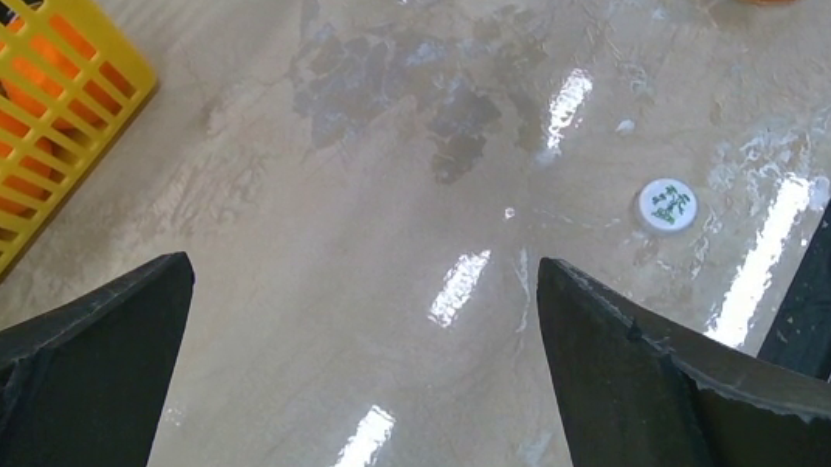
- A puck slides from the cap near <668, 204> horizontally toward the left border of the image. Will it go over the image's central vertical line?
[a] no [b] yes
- b
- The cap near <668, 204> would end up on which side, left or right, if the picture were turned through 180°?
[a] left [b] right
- a
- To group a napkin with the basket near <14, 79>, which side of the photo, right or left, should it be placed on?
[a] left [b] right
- a
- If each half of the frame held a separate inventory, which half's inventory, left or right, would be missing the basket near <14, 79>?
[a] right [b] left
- a
